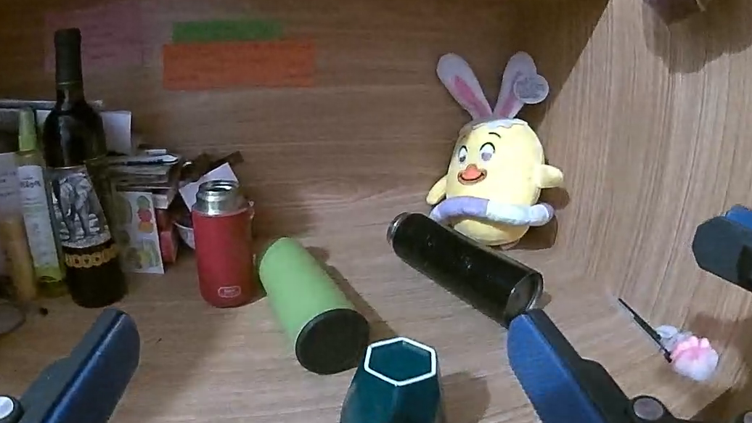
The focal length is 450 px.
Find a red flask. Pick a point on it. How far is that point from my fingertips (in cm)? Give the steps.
Where the fingertips would meet: pixel (325, 304), depth ≈ 13.1 cm
Red flask: pixel (221, 255), depth ≈ 43.8 cm
Ahead = object depth - fingertip depth = 43.8 - 13.1 = 30.7 cm
Right of the fingertips ≈ -10.4 cm
Down from the fingertips ≈ 3.3 cm
Straight-line distance = √(ahead² + right² + down²) = √(30.7² + (-10.4)² + 3.3²) = 32.6 cm
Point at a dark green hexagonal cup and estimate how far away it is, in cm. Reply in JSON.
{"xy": [390, 419], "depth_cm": 22.7}
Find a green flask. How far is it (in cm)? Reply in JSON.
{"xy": [314, 313], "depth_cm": 34.8}
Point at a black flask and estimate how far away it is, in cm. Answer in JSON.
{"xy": [463, 273], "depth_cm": 44.7}
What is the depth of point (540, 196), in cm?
61.1
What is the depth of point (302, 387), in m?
0.34
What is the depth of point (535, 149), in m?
0.55
